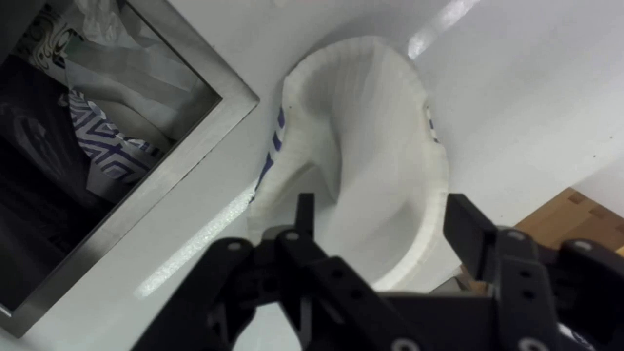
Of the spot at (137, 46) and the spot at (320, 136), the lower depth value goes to the spot at (320, 136).
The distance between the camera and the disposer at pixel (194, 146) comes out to 24cm.
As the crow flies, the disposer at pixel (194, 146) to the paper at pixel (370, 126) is 11cm.
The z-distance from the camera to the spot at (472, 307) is 9cm.
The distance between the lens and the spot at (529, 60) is 21cm.
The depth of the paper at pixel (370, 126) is 22cm.
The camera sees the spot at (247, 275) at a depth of 11cm.
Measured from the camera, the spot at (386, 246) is 23cm away.
